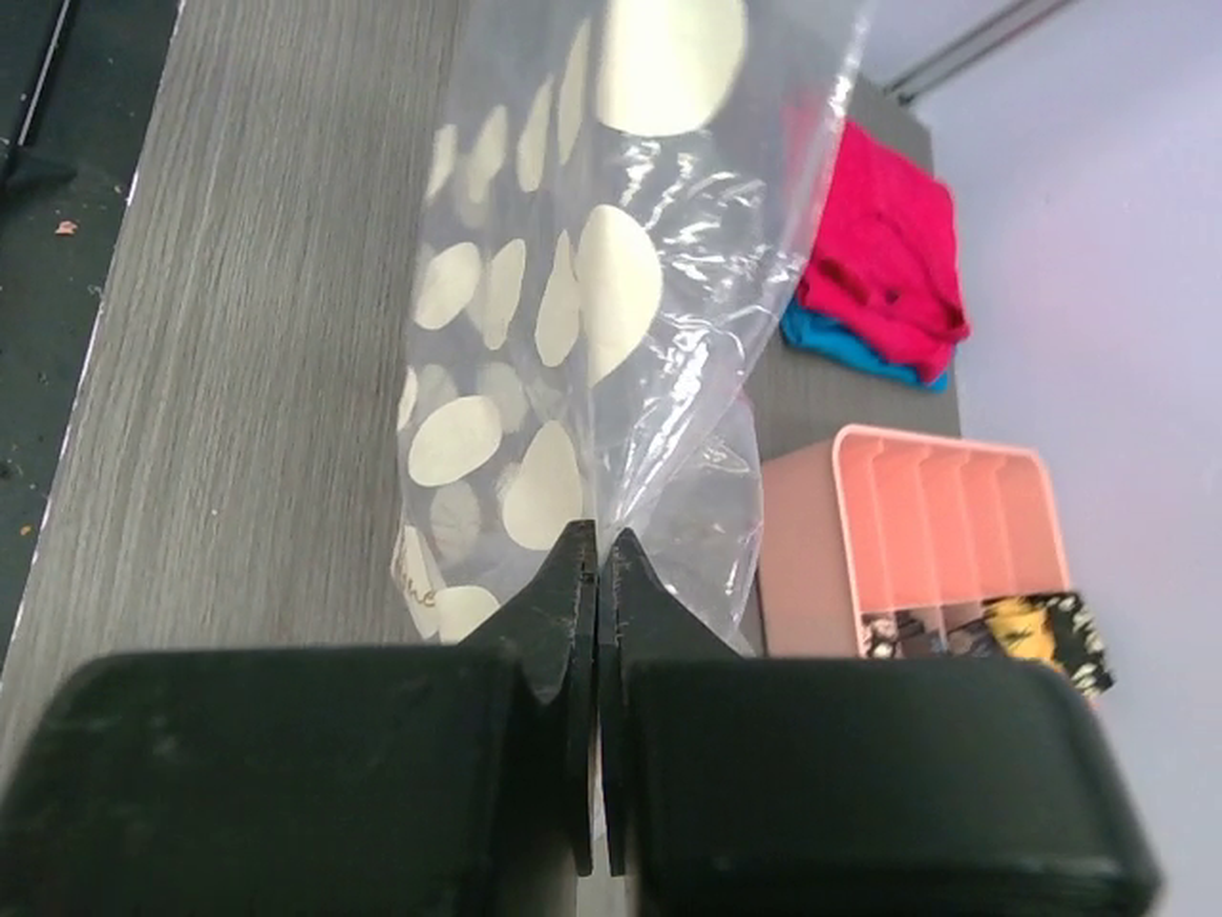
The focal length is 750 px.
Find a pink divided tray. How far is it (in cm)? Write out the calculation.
Pixel: (884, 520)
Opposite edges: (884, 429), (919, 615)
Size in the image = sqrt((919 - 884)**2 + (615 - 429)**2) = 189 px
True size ~ 13.5 cm
Depth = focal length * true size / size in the image = 750 * 13.5 / 189 = 53.6 cm
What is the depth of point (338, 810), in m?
0.031
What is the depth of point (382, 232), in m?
0.394
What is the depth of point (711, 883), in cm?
3.0
